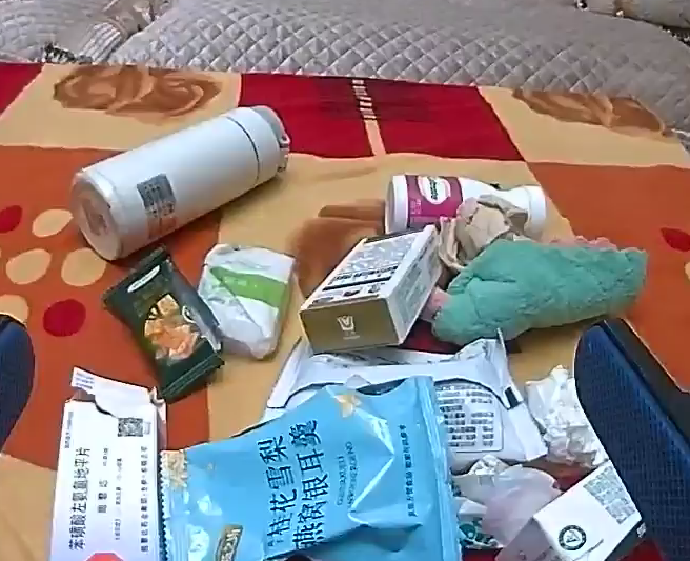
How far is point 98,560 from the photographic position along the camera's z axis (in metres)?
0.23

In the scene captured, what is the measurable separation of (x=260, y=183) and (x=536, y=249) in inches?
8.87

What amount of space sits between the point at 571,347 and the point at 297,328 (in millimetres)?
164

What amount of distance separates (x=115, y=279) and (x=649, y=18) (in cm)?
151.5

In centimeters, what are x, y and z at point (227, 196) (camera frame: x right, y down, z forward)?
(-8.4, -5.9, 45.6)

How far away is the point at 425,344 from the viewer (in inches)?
14.63

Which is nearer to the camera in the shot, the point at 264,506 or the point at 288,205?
the point at 264,506

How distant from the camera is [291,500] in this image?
0.25 m

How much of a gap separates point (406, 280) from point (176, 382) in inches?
5.15

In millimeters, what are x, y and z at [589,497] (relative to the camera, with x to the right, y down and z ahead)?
(95, 88, 233)

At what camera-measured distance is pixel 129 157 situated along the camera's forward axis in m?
0.41

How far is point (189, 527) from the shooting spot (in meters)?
0.26

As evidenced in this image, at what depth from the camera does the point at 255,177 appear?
46.9 cm

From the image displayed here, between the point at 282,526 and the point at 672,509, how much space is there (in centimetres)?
18.6

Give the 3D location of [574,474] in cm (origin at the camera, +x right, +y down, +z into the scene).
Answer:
(10.5, 9.3, 27.9)

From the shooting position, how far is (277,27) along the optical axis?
1.19 m

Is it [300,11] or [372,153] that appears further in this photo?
[300,11]

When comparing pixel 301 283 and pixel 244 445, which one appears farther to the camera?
pixel 301 283

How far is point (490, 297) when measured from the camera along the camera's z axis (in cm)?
34.8

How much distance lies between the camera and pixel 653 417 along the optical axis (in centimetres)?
8.9

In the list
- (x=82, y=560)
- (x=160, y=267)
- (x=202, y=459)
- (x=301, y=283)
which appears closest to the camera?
(x=82, y=560)

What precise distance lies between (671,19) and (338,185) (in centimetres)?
135.1

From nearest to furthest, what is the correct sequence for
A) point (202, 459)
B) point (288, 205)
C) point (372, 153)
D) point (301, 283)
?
point (202, 459)
point (301, 283)
point (288, 205)
point (372, 153)
